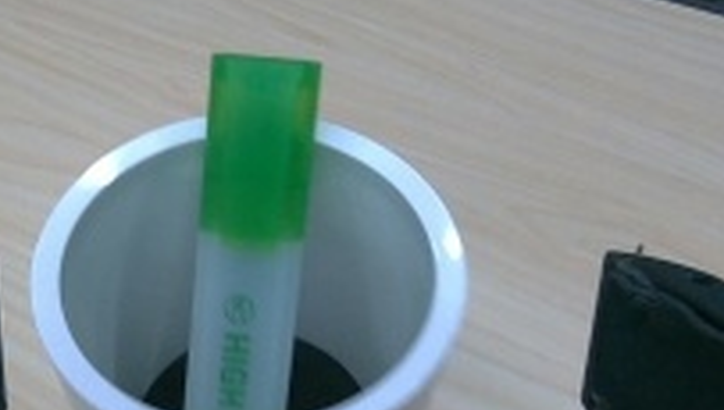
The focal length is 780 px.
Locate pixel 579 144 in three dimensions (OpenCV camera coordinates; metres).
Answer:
(0.085, -0.024, 0.331)

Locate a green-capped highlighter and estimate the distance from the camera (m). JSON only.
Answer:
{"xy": [251, 244], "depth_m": 0.172}

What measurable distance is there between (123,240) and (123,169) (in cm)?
1.9

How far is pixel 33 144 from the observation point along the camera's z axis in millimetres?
307

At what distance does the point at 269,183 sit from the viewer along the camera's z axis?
169 mm

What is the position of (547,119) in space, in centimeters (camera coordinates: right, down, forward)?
(7.5, -3.5, 34.1)

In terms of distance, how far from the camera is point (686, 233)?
30.2cm

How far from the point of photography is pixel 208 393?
18.2 cm

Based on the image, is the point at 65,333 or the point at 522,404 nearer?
the point at 65,333

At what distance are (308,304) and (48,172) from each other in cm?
14.0

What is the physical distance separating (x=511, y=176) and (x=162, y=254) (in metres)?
0.17

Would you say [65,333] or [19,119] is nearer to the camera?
[65,333]

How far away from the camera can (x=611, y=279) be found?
0.10m

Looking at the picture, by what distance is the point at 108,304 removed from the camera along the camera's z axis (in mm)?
182

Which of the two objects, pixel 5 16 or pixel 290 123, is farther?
pixel 5 16

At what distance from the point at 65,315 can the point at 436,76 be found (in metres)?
0.24

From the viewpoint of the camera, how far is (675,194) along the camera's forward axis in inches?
12.41

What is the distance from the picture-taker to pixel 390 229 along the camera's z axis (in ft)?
0.58
